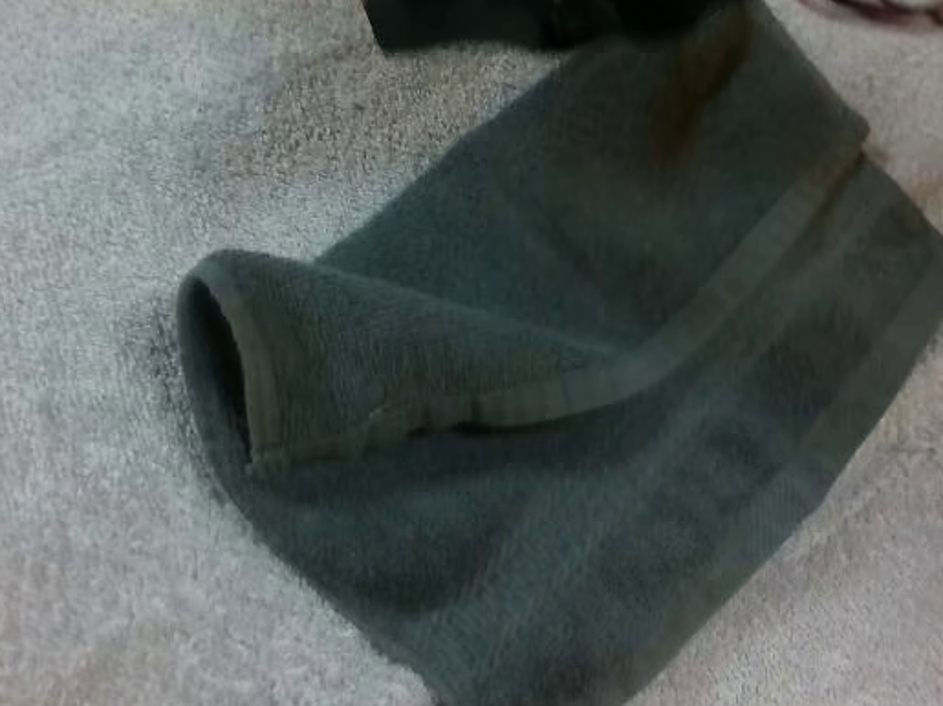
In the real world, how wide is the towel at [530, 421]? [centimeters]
Around 17.6 cm across.
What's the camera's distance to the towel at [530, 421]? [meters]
0.365 m, roughly.
